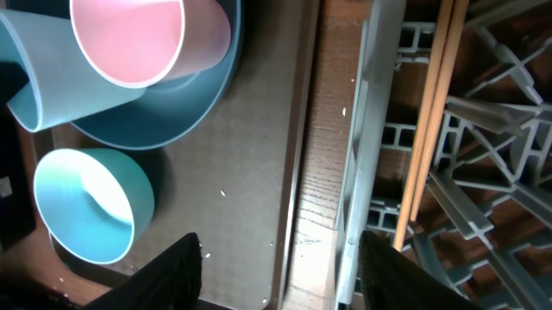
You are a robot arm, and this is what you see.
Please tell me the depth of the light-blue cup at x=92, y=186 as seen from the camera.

31.4 cm

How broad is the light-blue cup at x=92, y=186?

11.7 cm

